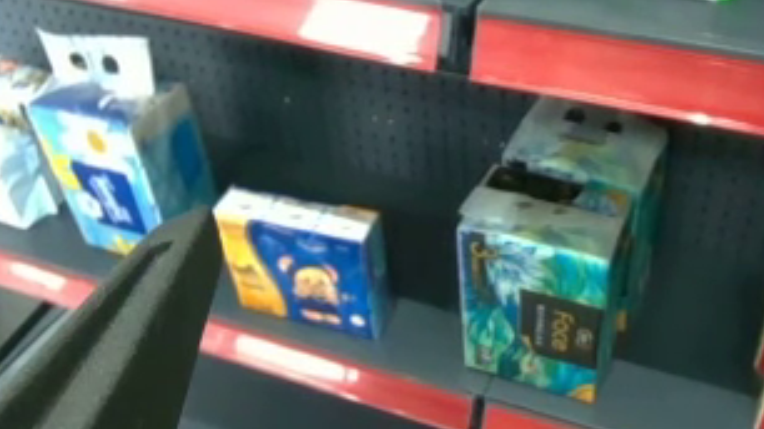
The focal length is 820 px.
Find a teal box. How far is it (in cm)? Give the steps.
Position in the image: (123, 150)
Opposite edges: (62, 182), (195, 125)
Size in the image = √((195 − 62)² + (182 − 125)²) = 145 px
Physical size ≈ 14.9 cm
Depth = focal length × physical size / size in the image = 820 × 14.9 / 145 = 84.3 cm
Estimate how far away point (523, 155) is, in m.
0.74
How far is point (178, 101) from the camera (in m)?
0.83
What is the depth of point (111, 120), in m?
0.78
